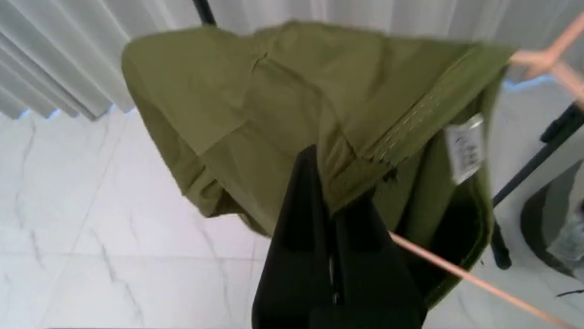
Question: The surface at (10, 168) is how far from the camera? Round it. Use a full sentence.
Answer: The z-distance from the camera to the surface at (10, 168) is 160 centimeters.

Question: Would you say the surface at (46, 181) or the surface at (536, 10) is farther from the camera? Use a full sentence.
Answer: From the camera's viewpoint, the farther of the surface at (46, 181) and the surface at (536, 10) is the surface at (46, 181).

Question: Which is further off, the surface at (443, 320) or the surface at (5, 265)? Use a full sentence.
Answer: Between the surface at (5, 265) and the surface at (443, 320), the one that lies farther from the camera is the surface at (5, 265).

